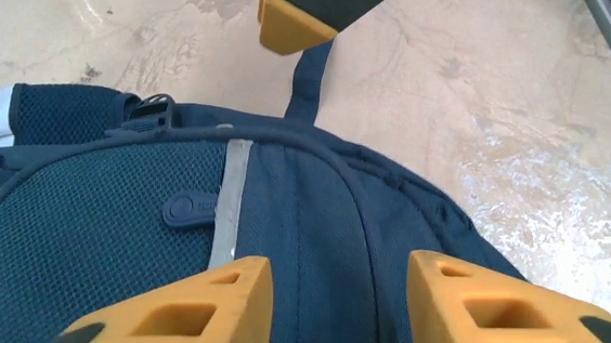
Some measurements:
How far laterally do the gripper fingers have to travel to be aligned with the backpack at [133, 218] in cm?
6.2 left

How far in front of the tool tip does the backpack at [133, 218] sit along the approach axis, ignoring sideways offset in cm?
3.2

